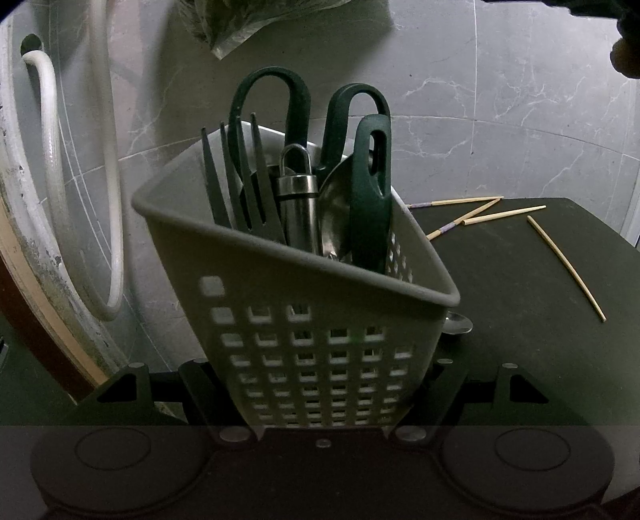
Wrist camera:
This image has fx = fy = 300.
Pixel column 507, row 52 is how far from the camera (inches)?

About 12.1in

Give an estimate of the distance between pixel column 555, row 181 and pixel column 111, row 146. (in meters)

About 0.769m

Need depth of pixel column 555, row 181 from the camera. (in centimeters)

About 46.5cm

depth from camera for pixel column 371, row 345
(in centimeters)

About 7.8cm

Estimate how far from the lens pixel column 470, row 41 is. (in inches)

About 11.8in

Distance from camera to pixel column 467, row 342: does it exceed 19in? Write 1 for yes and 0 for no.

0

